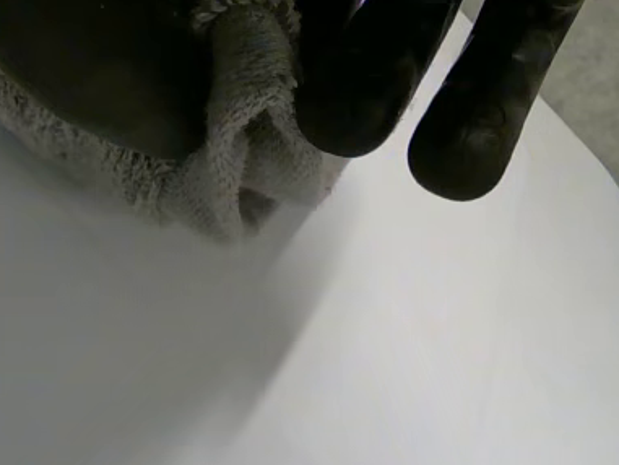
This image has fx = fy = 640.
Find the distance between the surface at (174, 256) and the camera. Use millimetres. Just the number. 173
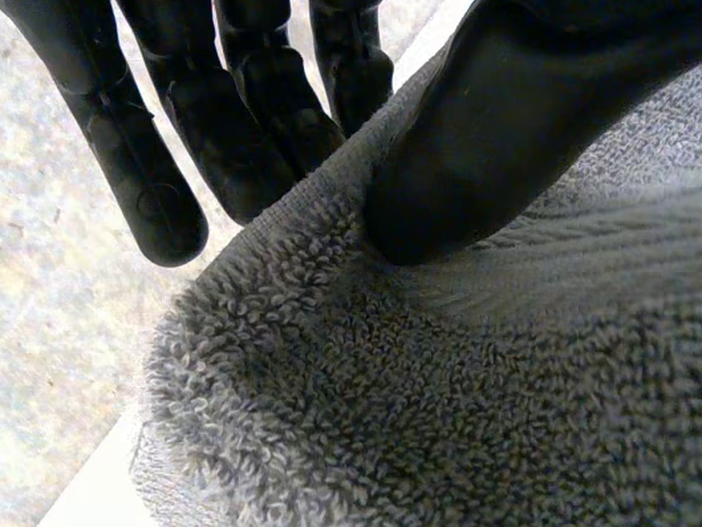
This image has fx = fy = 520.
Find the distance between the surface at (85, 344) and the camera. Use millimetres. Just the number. 439
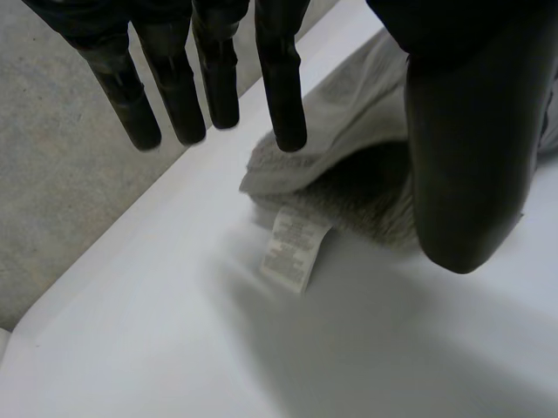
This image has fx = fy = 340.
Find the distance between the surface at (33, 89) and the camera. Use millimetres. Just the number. 493
